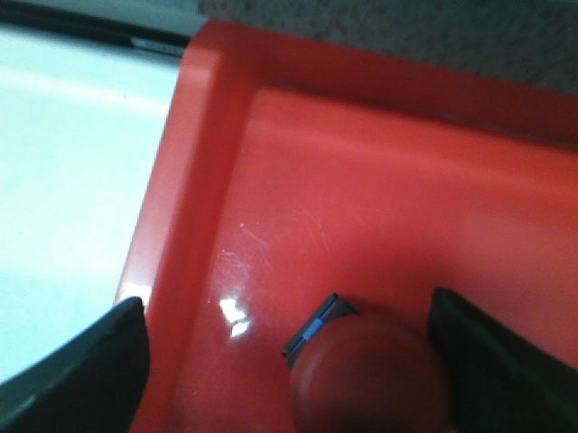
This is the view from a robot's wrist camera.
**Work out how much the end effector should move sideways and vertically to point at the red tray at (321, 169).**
12 mm to the right and 19 mm up should do it.

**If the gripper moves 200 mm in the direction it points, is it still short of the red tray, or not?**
Nope

